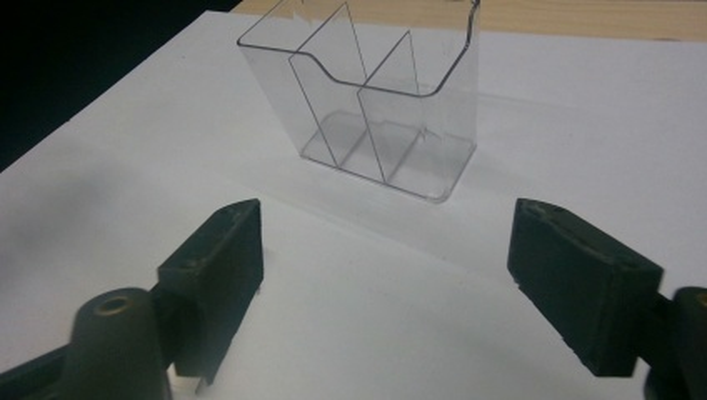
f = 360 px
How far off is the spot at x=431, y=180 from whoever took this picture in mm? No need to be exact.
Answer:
219 millimeters
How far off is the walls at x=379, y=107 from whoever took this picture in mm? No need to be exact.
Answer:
186 millimeters
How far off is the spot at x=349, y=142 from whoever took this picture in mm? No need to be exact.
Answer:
231 millimeters
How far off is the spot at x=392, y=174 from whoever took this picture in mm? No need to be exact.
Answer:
235 millimeters
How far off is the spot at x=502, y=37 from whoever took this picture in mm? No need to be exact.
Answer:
317 millimeters
